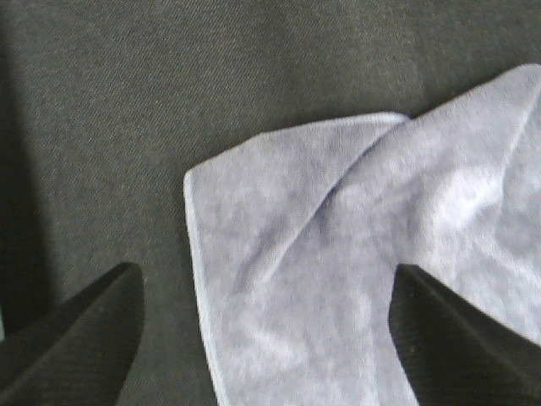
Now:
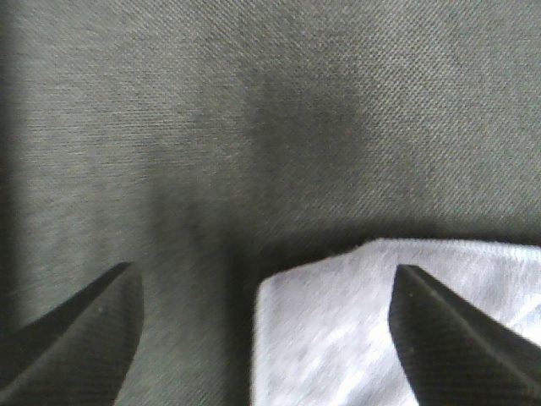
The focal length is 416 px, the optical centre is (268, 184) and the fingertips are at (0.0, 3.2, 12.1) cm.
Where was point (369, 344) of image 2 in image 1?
[265, 199]
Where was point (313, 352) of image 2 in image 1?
[225, 207]
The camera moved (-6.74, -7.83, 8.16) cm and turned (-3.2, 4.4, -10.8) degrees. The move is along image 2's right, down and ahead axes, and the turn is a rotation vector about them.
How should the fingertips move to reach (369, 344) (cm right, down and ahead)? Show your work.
Match in image 1: (265, 199)
Lens distortion: small
Corrected for the turn = (265, 199) rotated by (3.2, -4.4, 10.8) degrees = (233, 172)
Parallax in y = 172 - 344 = -172 px
Pixels from centre = 172 - 184 = -12 px
Depth = (focal length · move down - pixels from centre · move ahead) / parallax = (416 · (-7.83) - (-12) · 8.16) / (-172) = (-3257.28 - (-97.92)) / (-172) = -3159.36 / (-172) = 18.4 cm
Right of the camera = (x - centre x) · depth / focal length = (369 - 268) · 18.4 / 416 = 4.5 cm
Down from the camera = (y - centre y) · depth / focal length = (344 - 184) · 18.4 / 416 = 7.1 cm
Offset = (right, down, depth) - fingertips = (4.5, 7.1, 18.4) - (0.0, 3.2, 12.1) = (4.5, 3.9, 6.3) cm
If I closed now, would that point be between the fingertips? no
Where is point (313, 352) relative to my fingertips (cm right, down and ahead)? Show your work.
Match in image 1: (225, 207)
Lens distortion: small
Corrected for the turn = (225, 207) rotated by (3.2, -4.4, 10.8) degrees = (191, 172)
Parallax in y = 172 - 352 = -180 px
Pixels from centre = 172 - 184 = -12 px
Depth = (focal length · move down - pixels from centre · move ahead) / parallax = (416 · (-7.83) - (-12) · 8.16) / (-180) = (-3257.28 - (-97.92)) / (-180) = -3159.36 / (-180) = 17.6 cm
Right of the camera = (x - centre x) · depth / focal length = (313 - 268) · 17.6 / 416 = 1.9 cm
Down from the camera = (y - centre y) · depth / focal length = (352 - 184) · 17.6 / 416 = 7.1 cm
Offset = (right, down, depth) - fingertips = (1.9, 7.1, 17.6) - (0.0, 3.2, 12.1) = (1.9, 3.9, 5.5) cm
If I closed now, would that point be between the fingertips? no
